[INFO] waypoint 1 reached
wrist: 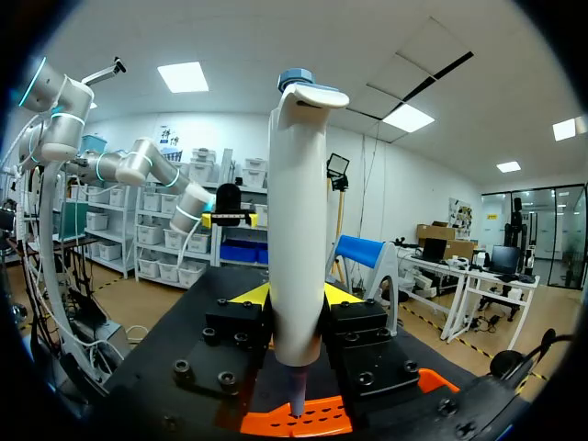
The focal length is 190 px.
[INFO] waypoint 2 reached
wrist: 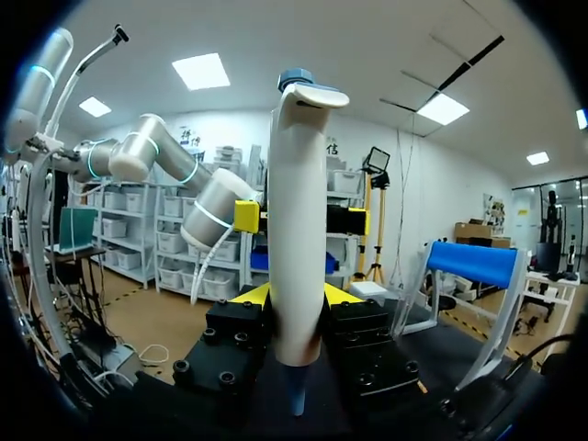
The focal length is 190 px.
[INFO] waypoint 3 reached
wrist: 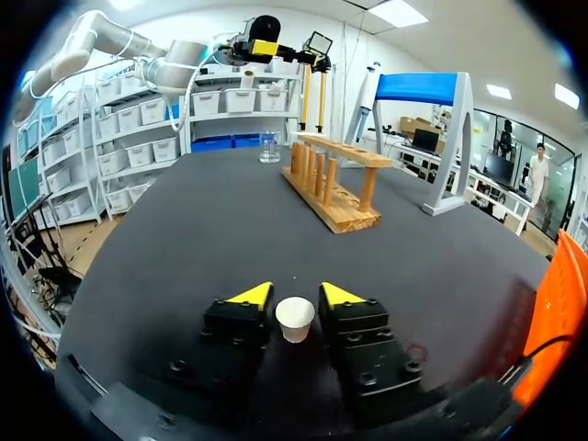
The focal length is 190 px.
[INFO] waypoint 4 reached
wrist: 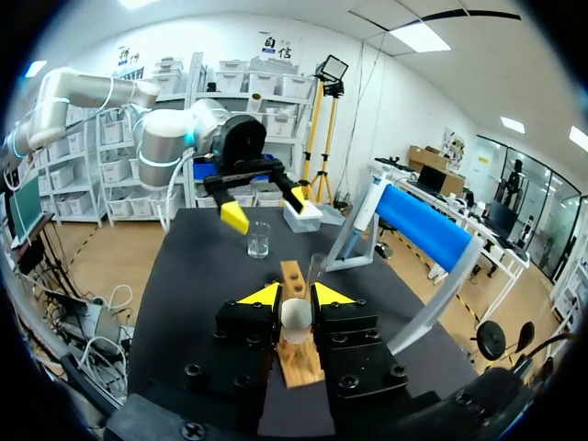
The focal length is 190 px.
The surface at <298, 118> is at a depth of 2.07 m.
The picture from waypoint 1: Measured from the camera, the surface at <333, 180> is 2.55 m away.
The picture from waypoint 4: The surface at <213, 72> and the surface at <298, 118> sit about 1.19 m from each other.
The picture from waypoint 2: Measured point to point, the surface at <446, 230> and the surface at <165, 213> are 4.20 m apart.
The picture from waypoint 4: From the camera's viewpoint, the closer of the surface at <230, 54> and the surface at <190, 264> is the surface at <190, 264>.
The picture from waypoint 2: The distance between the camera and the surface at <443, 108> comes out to 1.68 m.
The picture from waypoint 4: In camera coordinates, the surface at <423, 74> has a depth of 2.22 m.
